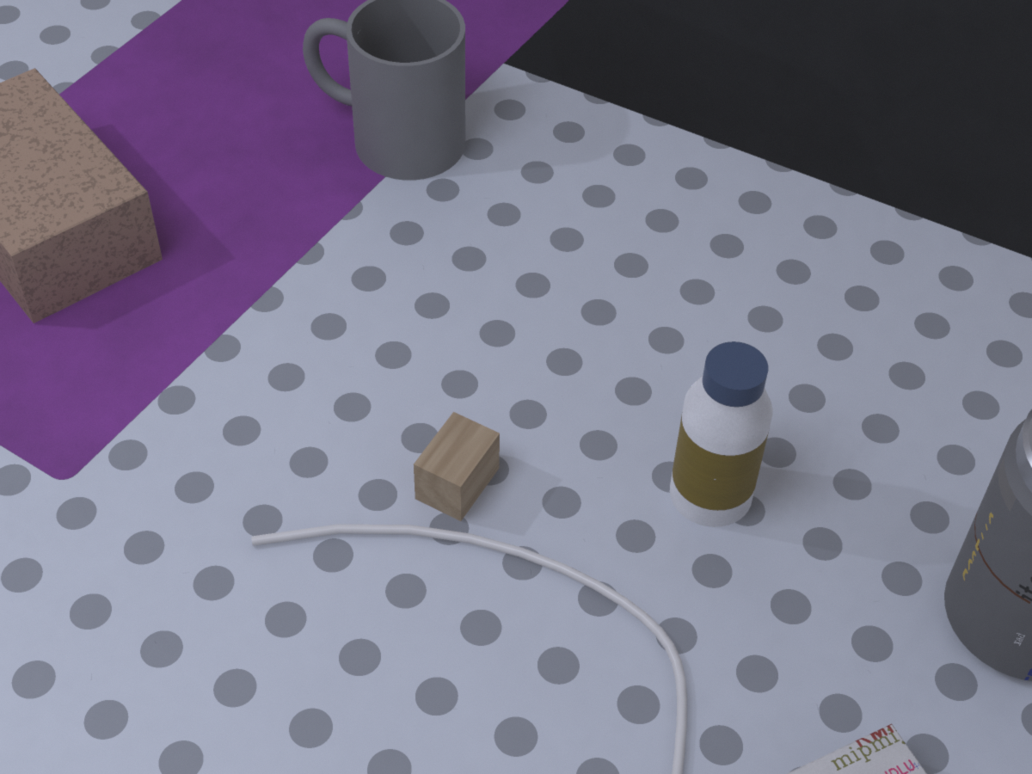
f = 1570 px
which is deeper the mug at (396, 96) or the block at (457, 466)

the mug

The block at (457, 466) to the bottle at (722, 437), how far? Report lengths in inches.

5.4 in

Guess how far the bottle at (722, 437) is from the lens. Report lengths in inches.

29.7 in

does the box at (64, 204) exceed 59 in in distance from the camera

no

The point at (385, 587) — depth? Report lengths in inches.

30.8 in

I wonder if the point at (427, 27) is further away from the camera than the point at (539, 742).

yes

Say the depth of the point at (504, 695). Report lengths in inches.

29.4 in

